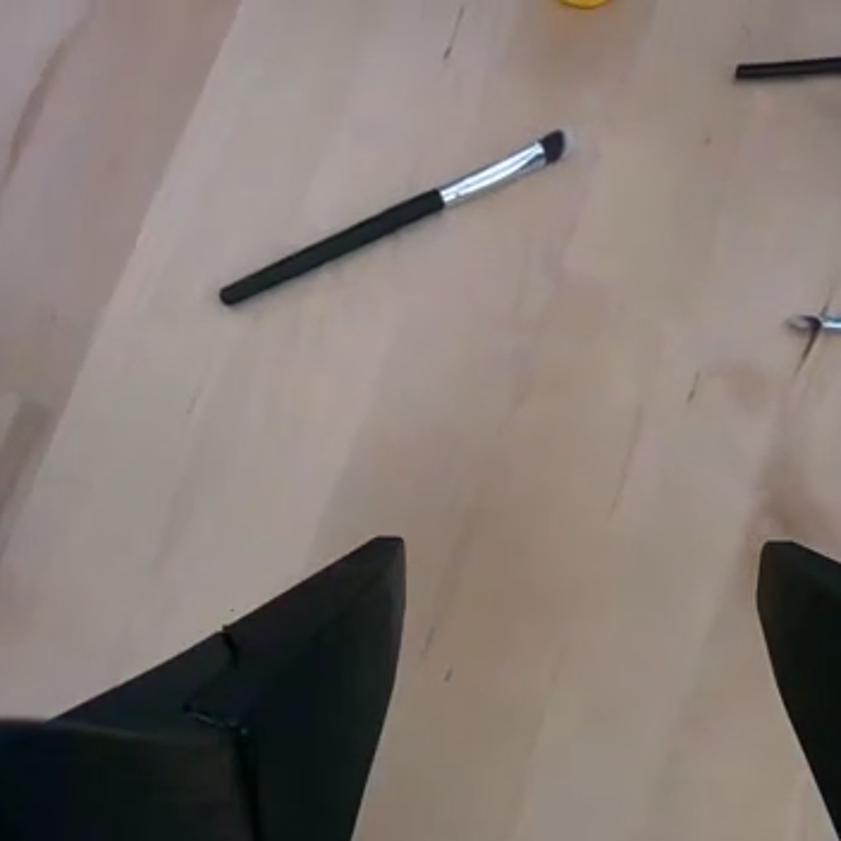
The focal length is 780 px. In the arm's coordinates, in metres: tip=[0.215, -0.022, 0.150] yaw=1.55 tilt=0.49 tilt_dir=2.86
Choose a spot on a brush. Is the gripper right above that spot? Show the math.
Brush: at (541, 154)
Going straight down, the gripper lands at: (478, 549)
Error right in the picture ≈ 0.022 m
Error up in the picture ≈ 0.140 m
Picture right, in the arm's axes = (cos(yaw), sin(yaw)) = (cos(1.55), sin(1.55)) = (0.021, 1.000)
Picture up, in the arm's axes = (-sin(yaw), cos(yaw)) = (-1.000, 0.021)
Move = error right · picture right + error up · picture up = 0.022 · (0.021, 1.000) + 0.140 · (-1.000, 0.021) = (-0.140, 0.025) m
Target = tip + move = (0.215, -0.022) + (-0.140, 0.025) = (0.075, 0.003) m
Length of the move = √((-0.140)² + 0.025²) = 0.142 m
Lined up (within 0.02 m)? 0.142 ≥ 0.02, so no
